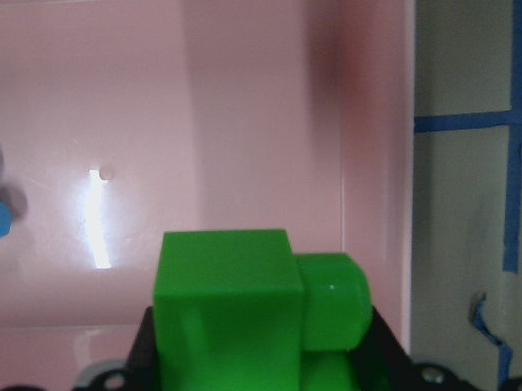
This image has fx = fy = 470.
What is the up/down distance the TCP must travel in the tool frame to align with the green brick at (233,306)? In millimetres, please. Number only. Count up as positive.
26
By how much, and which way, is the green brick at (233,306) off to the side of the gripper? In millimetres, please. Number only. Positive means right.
-9
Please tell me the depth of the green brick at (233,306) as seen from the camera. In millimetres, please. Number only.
117
